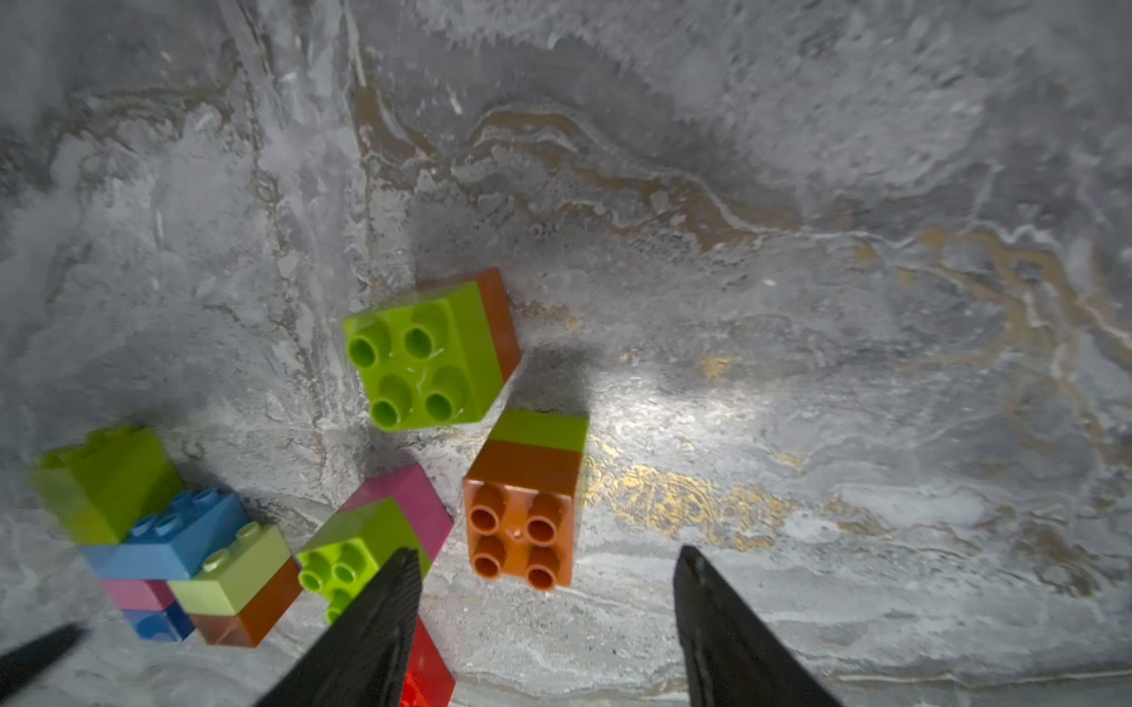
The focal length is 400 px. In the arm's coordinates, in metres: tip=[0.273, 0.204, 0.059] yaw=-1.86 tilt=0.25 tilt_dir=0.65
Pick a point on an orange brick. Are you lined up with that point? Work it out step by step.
Orange brick: pixel (520, 482)
Spot straight below the gripper: (561, 533)
Offset right in the picture ≈ -0.012 m
Offset up in the picture ≈ 0.010 m
Picture right, in the arm's axes = (cos(yaw), sin(yaw)) = (cos(-1.86), sin(-1.86)) = (-0.285, -0.958)
Picture up, in the arm's axes = (-sin(yaw), cos(yaw)) = (0.958, -0.285)
Move = offset right · picture right + offset up · picture up = -0.012 · (-0.285, -0.958) + 0.010 · (0.958, -0.285) = (0.013, 0.009) m
New position = tip + move = (0.273, 0.204) + (0.013, 0.009) = (0.286, 0.213) m
Distance to move = √(0.013² + 0.009²) = 0.016 m
Lined up (within 0.02 m)? 0.016 < 0.02, so yes
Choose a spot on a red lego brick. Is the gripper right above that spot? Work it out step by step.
Red lego brick: pixel (430, 683)
Spot straight below the gripper: (561, 533)
Offset right in the picture ≈ -0.069 m
Offset up in the picture ≈ -0.127 m
Picture right, in the arm's axes = (cos(yaw), sin(yaw)) = (cos(-1.86), sin(-1.86)) = (-0.285, -0.958)
Picture up, in the arm's axes = (-sin(yaw), cos(yaw)) = (0.958, -0.285)
Move = offset right · picture right + offset up · picture up = -0.069 · (-0.285, -0.958) + (-0.127) · (0.958, -0.285) = (-0.102, 0.102) m
New position = tip + move = (0.273, 0.204) + (-0.102, 0.102) = (0.171, 0.306) m
Distance to move = √((-0.102)² + 0.102²) = 0.144 m
Lined up (within 0.02 m)? 0.144 ≥ 0.02, so no
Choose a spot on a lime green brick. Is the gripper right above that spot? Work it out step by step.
Lime green brick: pixel (104, 482)
Spot straight below the gripper: (561, 533)
Offset right in the picture ≈ -0.207 m
Offset up in the picture ≈ -0.030 m, after correcting for the viewing angle (in raw pixels, the point is above the landing spot)
Picture right, in the arm's axes = (cos(yaw), sin(yaw)) = (cos(-1.86), sin(-1.86)) = (-0.285, -0.958)
Picture up, in the arm's axes = (-sin(yaw), cos(yaw)) = (0.958, -0.285)
Move = offset right · picture right + offset up · picture up = -0.207 · (-0.285, -0.958) + (-0.030) · (0.958, -0.285) = (0.030, 0.207) m
New position = tip + move = (0.273, 0.204) + (0.030, 0.207) = (0.303, 0.411) m
Distance to move = √(0.030² + 0.207²) = 0.209 m
Lined up (within 0.02 m)? 0.209 ≥ 0.02, so no
